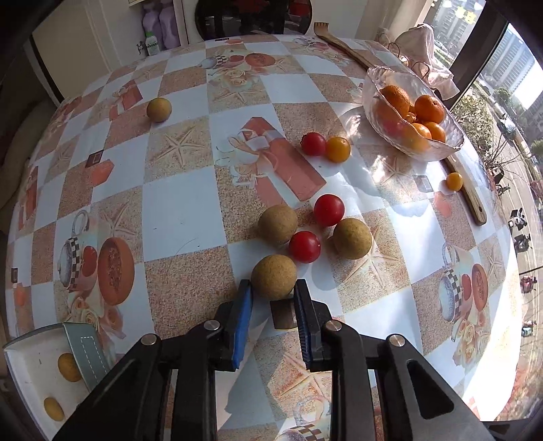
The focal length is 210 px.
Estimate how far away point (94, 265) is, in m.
0.12
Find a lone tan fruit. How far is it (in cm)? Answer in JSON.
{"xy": [158, 109], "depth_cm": 15.4}
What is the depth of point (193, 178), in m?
0.15
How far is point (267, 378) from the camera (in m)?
0.11
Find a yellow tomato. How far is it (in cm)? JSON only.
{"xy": [337, 149], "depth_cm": 15.2}
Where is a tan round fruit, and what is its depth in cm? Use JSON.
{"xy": [273, 276], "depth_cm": 11.1}
